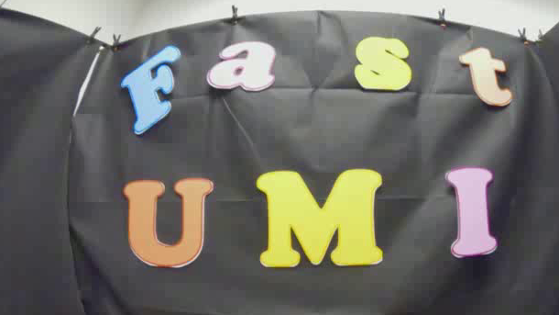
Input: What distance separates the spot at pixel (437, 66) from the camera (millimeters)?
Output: Estimated at 966 millimeters.
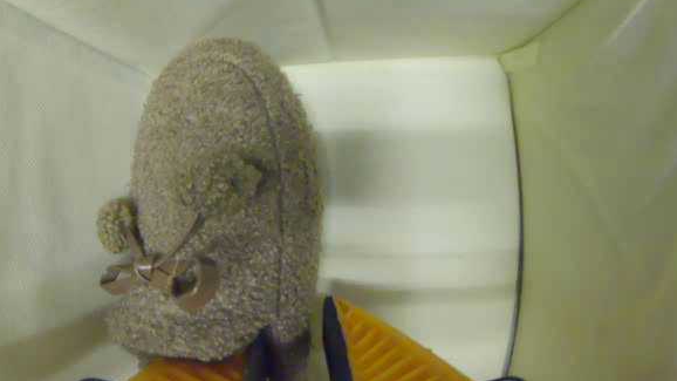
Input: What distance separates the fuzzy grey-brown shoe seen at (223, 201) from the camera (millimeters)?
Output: Estimated at 116 millimeters.
